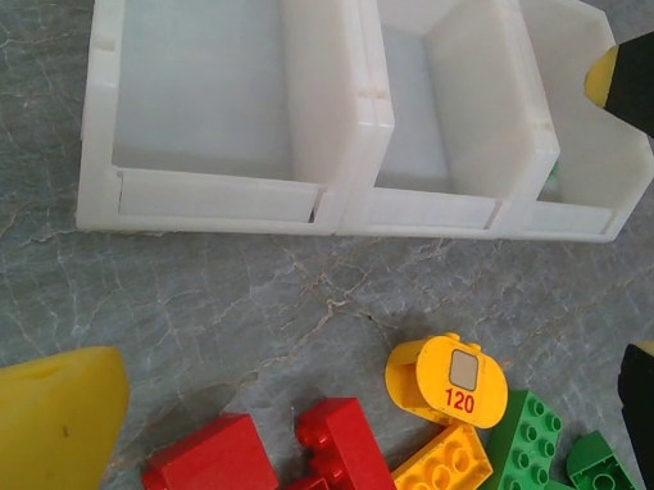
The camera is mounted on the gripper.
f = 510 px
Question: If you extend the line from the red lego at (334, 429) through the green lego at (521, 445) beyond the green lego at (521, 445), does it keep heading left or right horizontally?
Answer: Right

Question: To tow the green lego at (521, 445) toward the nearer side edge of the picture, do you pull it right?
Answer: Yes

